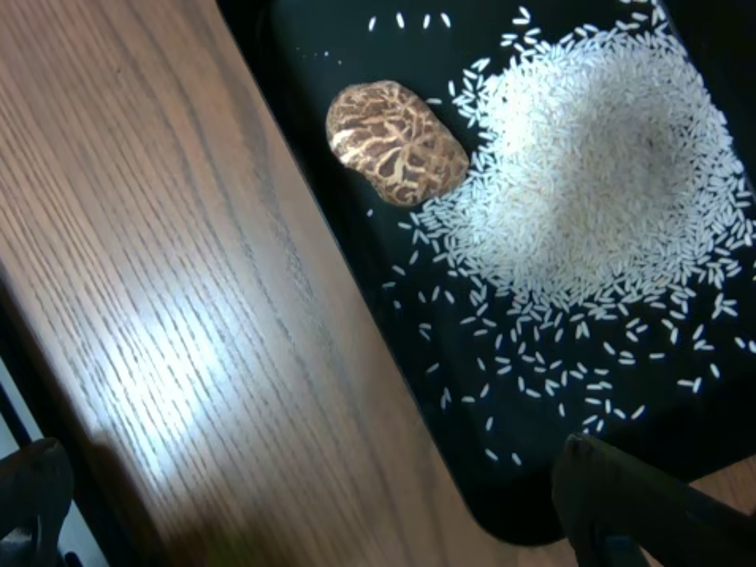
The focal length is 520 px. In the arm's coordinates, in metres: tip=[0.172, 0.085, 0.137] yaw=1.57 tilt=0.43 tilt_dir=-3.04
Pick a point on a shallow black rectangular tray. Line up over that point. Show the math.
Shallow black rectangular tray: at (311, 46)
Going straight down, the gripper lands at: (324, 342)
Gap right in the picture ≈ -0.007 m
Gap up in the picture ≈ 0.138 m
Picture right, in the arm's axes = (cos(yaw), sin(yaw)) = (cos(1.57), sin(1.57)) = (0.001, 1.000)
Picture up, in the arm's axes = (-sin(yaw), cos(yaw)) = (-1.000, 0.001)
Move = gap right × picture right + gap up × picture up = -0.007 × (0.001, 1.000) + 0.138 × (-1.000, 0.001) = (-0.138, -0.007) m
New position = tip + move = (0.172, 0.085) + (-0.138, -0.007) = (0.034, 0.078) m
Length of the move = √((-0.138)² + (-0.007)²) = 0.138 m
Lined up before the move (within 0.02 m)? 0.138 ≥ 0.02, so no
